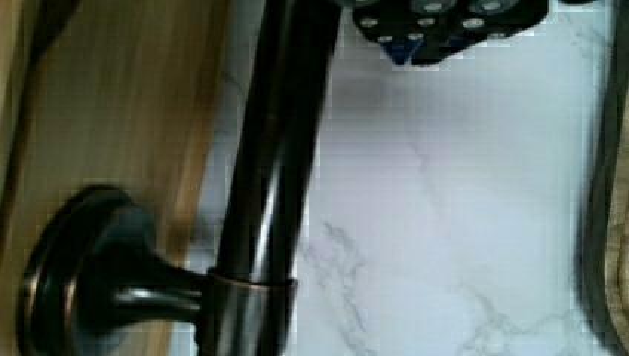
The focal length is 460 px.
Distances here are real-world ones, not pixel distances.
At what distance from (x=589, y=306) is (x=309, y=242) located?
0.12 meters

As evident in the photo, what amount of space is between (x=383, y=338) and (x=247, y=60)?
0.445ft

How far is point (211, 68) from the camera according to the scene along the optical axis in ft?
0.60

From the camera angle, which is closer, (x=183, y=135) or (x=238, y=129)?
(x=183, y=135)

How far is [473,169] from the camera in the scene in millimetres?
201

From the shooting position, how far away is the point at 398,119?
0.20m

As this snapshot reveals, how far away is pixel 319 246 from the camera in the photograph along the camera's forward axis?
202 millimetres

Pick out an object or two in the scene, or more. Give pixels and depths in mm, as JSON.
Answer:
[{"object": "white marble counter", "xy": [459, 206], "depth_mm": 201}]

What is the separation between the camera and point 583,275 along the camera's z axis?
19.6 centimetres

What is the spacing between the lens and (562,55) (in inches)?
7.91

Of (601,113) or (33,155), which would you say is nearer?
(33,155)

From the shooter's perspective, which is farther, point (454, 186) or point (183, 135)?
point (454, 186)

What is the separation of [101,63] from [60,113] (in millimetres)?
18

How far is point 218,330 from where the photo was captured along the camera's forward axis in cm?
10.2

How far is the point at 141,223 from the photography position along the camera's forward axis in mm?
117

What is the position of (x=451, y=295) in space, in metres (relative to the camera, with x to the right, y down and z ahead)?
(0.057, 0.053, 0.199)

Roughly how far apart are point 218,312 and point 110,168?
46 mm

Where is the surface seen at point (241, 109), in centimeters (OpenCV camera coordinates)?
(-3.5, -2.8, 20.0)
